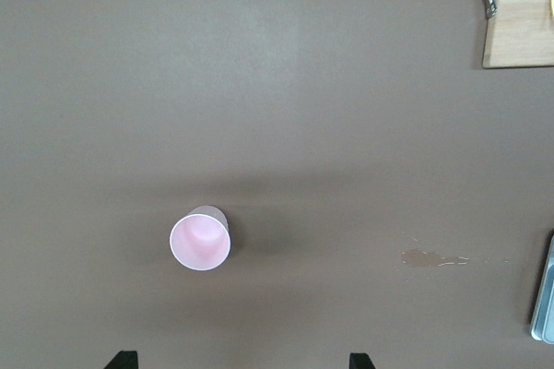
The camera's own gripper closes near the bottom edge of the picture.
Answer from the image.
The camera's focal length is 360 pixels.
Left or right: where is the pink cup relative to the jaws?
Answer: left
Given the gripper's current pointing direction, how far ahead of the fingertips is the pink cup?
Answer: ~357 mm
